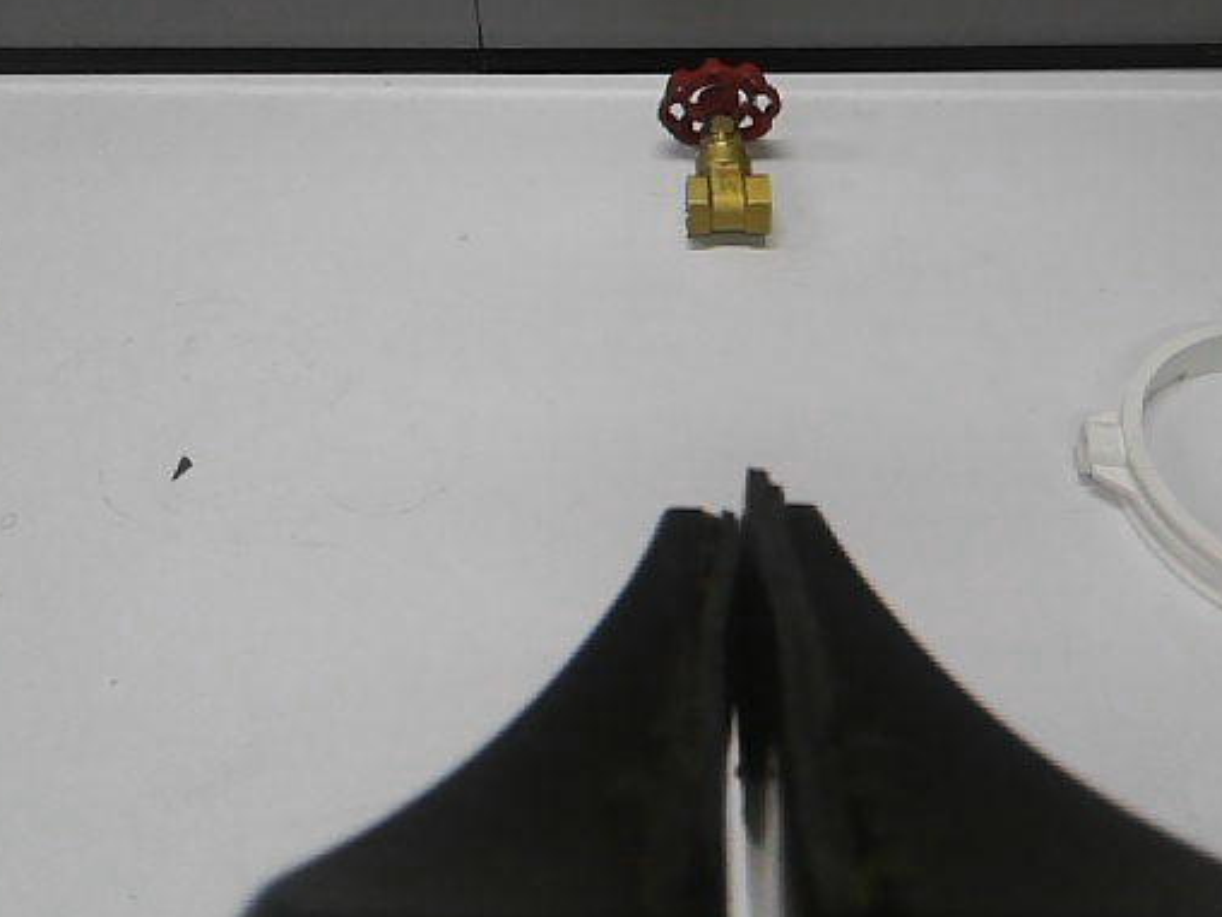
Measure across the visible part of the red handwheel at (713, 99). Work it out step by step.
Real span ≈ 5.1 cm
Endpoints: (659, 104), (779, 94)
Apparent span = √((779 − 659)² + (104 − 94)²) = 120 px
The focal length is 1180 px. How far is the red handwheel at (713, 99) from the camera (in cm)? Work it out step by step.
Depth = focal length × real span ÷ apparent span = 1180 × 5.1 ÷ 120 = 50.1 cm
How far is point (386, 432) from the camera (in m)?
0.405
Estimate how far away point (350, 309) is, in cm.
44.7
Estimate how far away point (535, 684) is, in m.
0.343
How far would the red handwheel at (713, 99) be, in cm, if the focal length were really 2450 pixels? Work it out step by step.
Depth = focal length × real span ÷ apparent span = 2450 × 5.1 ÷ 120 = 104.1 cm
